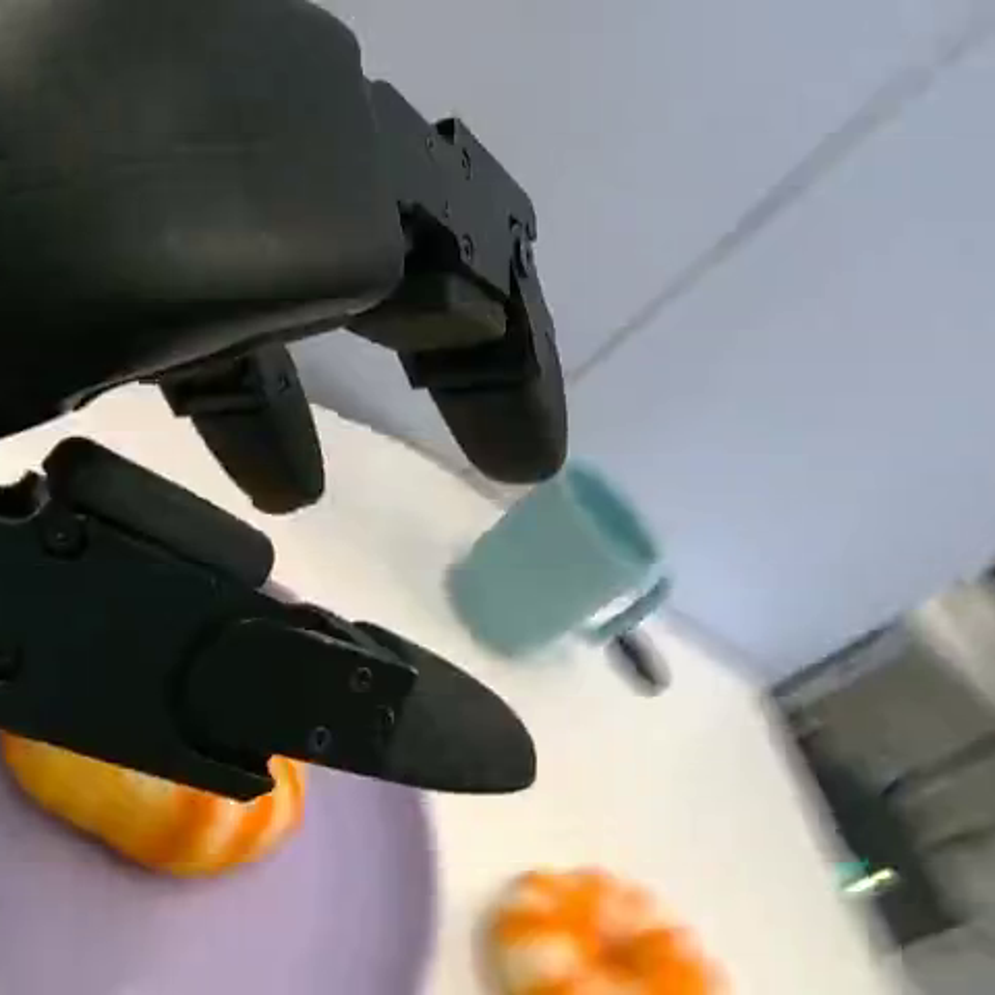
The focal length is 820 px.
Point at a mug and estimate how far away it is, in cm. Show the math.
Position in the image: (566, 564)
Endpoints: (471, 633), (641, 519)
Apparent size = sqrt((641 - 471)**2 + (633 - 519)**2) = 205 px
Real size ~ 11.3 cm
Distance from the camera = focal length * real size / apparent size = 820 * 11.3 / 205 = 45.2 cm
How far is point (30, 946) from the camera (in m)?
0.201
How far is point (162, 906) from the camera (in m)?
0.231
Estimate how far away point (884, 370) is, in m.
0.498
